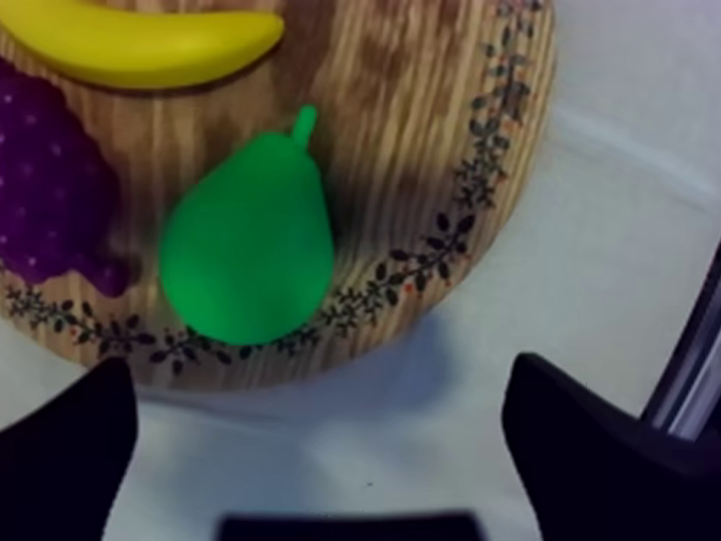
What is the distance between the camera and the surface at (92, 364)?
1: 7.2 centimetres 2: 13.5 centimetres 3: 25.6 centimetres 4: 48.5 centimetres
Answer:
3
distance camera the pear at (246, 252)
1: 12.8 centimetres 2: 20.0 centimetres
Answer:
2
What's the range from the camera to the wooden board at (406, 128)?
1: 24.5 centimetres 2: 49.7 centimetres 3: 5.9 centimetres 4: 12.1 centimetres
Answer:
1
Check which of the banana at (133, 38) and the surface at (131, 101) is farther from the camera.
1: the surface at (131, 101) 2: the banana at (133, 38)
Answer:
1
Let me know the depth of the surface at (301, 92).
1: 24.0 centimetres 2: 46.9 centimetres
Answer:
1
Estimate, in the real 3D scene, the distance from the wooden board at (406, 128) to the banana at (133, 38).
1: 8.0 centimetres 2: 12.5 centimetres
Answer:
2
